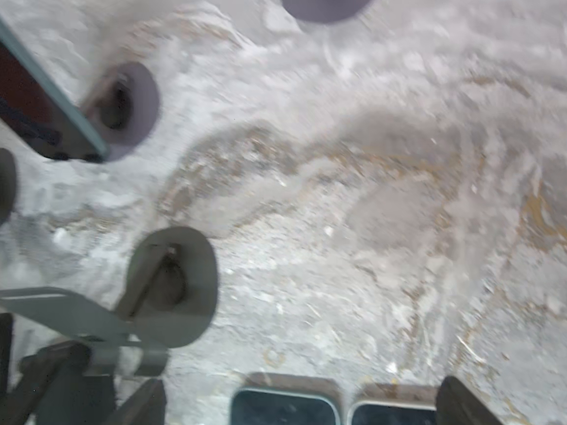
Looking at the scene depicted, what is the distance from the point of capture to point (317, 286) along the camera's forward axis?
0.714 ft

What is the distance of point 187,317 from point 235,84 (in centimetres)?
17.0

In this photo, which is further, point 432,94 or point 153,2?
point 153,2

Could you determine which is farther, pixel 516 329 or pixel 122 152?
pixel 122 152

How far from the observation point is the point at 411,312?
19.6 centimetres

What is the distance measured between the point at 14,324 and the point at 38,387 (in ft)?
0.334

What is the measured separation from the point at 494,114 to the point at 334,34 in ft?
0.405

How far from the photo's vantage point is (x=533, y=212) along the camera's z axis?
0.182m

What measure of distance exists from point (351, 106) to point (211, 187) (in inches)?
4.68

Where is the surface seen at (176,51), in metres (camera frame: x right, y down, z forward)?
(-0.092, -0.130, 0.292)

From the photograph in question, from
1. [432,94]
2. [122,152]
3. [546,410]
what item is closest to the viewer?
[546,410]

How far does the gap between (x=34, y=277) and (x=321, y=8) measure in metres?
0.322

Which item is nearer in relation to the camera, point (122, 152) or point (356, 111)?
point (356, 111)

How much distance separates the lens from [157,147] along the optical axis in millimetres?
282

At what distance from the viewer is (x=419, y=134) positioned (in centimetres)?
21.1

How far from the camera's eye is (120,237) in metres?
0.280

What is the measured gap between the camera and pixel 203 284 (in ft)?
0.807

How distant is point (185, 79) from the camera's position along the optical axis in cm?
28.3

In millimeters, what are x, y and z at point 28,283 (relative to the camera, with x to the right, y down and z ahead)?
(-224, 58, 307)

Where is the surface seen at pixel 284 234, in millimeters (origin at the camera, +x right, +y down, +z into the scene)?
(1, 14, 232)

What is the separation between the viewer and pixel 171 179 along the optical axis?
272 mm

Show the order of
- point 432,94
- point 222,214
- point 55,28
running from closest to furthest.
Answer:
point 432,94 → point 222,214 → point 55,28

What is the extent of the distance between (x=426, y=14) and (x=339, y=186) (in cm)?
12.7
